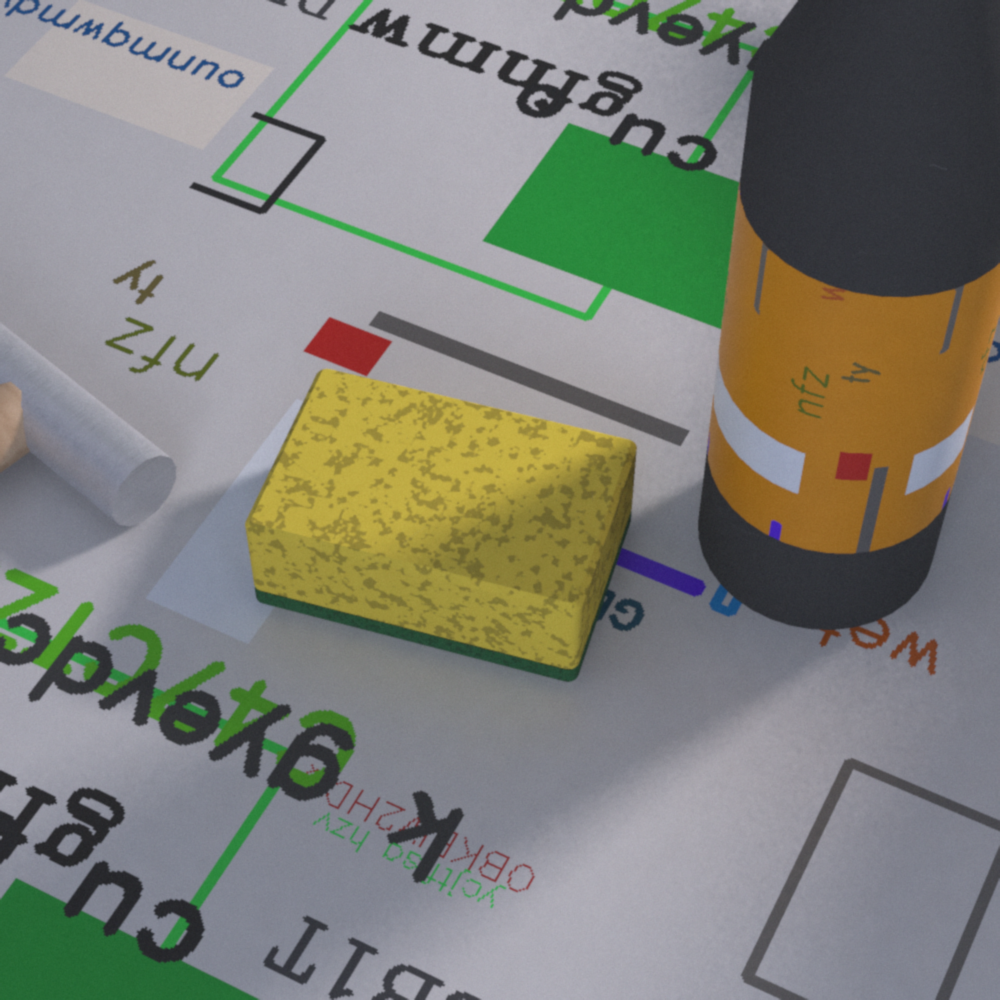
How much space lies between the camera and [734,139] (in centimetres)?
80.3

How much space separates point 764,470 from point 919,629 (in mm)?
87

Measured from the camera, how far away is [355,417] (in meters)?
0.666

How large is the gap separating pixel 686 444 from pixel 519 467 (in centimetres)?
8.1

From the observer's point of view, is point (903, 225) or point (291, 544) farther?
point (291, 544)

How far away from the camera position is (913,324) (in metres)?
0.555

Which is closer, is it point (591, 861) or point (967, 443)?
point (591, 861)

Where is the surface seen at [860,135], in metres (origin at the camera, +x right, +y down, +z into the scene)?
(0.087, -0.088, 0.515)

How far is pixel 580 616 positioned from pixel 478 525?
0.042 metres

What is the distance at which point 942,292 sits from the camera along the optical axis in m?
0.548

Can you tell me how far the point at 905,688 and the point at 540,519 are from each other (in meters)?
0.123

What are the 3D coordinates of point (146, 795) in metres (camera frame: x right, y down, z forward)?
(-0.104, 0.087, 0.628)

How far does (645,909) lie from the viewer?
605mm

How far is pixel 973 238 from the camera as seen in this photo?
536mm

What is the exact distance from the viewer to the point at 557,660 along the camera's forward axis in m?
0.644

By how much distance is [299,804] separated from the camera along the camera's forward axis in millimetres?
626

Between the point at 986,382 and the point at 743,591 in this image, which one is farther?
the point at 986,382
